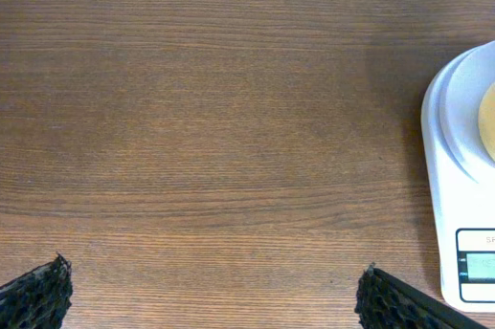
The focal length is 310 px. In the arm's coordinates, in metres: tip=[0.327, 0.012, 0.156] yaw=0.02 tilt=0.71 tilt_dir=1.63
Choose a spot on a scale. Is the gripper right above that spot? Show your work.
Scale: pixel (478, 194)
Spot straight below the gripper: (225, 263)
Offset right in the picture ≈ 0.199 m
Offset up in the picture ≈ 0.054 m
Picture right, in the arm's axes = (cos(yaw), sin(yaw)) = (cos(0.02), sin(0.02)) = (1.000, 0.020)
Picture up, in the arm's axes = (-sin(yaw), cos(yaw)) = (-0.020, 1.000)
Move = offset right × picture right + offset up × picture up = 0.199 × (1.000, 0.020) + 0.054 × (-0.020, 1.000) = (0.198, 0.058) m
Goal = tip + move = (0.327, 0.012) + (0.198, 0.058) = (0.525, 0.070) m
Distance to move = √(0.198² + 0.058²) = 0.206 m
Lined up (within 0.02 m)? 0.206 ≥ 0.02, so no
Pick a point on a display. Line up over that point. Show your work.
Display: pixel (490, 266)
Spot straight below the gripper: (225, 263)
Offset right in the picture ≈ 0.203 m
Offset up in the picture ≈ 0.000 m
Picture right, in the arm's axes = (cos(yaw), sin(yaw)) = (cos(0.02), sin(0.02)) = (1.000, 0.020)
Picture up, in the arm's axes = (-sin(yaw), cos(yaw)) = (-0.020, 1.000)
Move = offset right × picture right + offset up × picture up = 0.203 × (1.000, 0.020) + 0.000 × (-0.020, 1.000) = (0.203, 0.004) m
Goal = tip + move = (0.327, 0.012) + (0.203, 0.004) = (0.530, 0.016) m
Distance to move = √(0.203² + 0.004²) = 0.203 m
Lined up already (within 0.02 m)? 0.203 ≥ 0.02, so no
